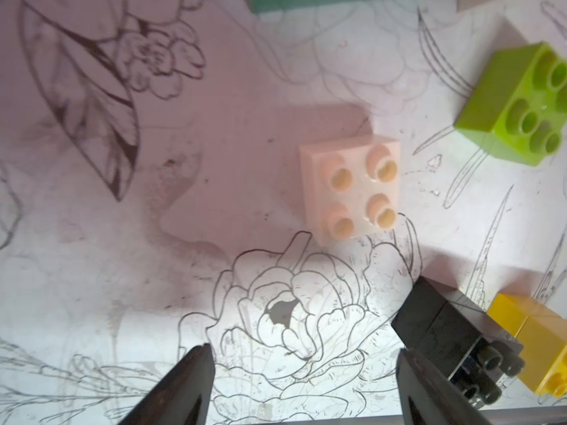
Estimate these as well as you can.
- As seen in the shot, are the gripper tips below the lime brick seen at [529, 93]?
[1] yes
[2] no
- [1]
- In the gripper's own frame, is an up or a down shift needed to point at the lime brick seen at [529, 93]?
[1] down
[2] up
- [2]
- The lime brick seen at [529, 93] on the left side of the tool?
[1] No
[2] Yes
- [1]
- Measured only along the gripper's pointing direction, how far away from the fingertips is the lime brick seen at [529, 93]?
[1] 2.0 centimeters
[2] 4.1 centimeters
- [2]
